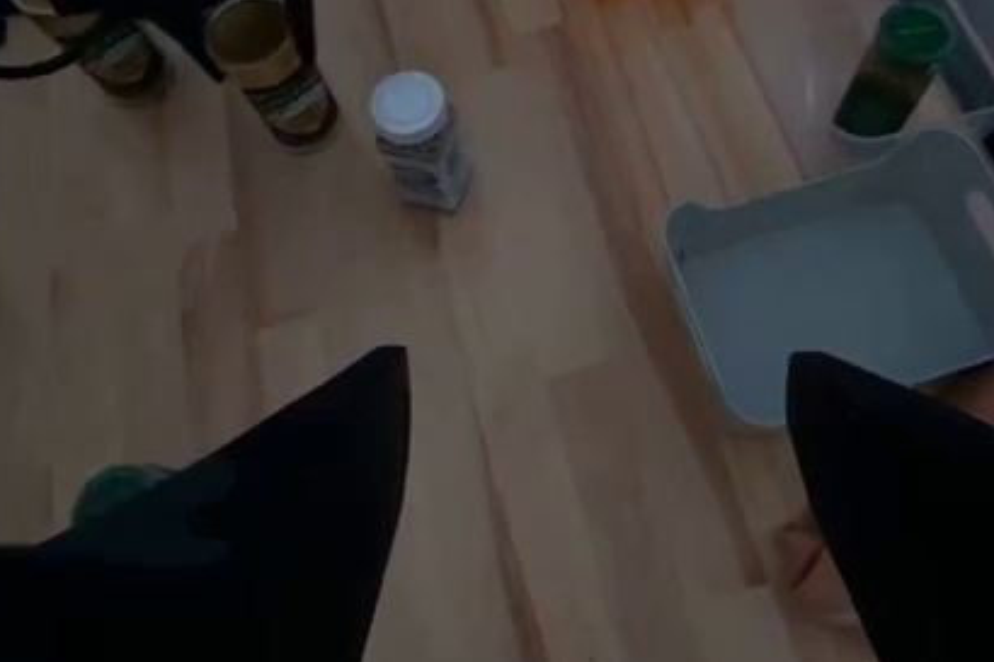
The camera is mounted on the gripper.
Operator: How wide is the green-lidded jar at x=915, y=37 from the gripper's point of view? Answer in a sentence.
Robot: Edge to edge, the green-lidded jar at x=915, y=37 spans 4.1 cm.
Operator: Longest side of the green-lidded jar at x=915, y=37 — how long? Answer in a sentence.
Robot: The physical length of the green-lidded jar at x=915, y=37 comes to roughly 9.4 cm.
Operator: Depth of the green-lidded jar at x=915, y=37 from the viewer? Answer in a sentence.
Robot: The depth of the green-lidded jar at x=915, y=37 is 46.0 cm.
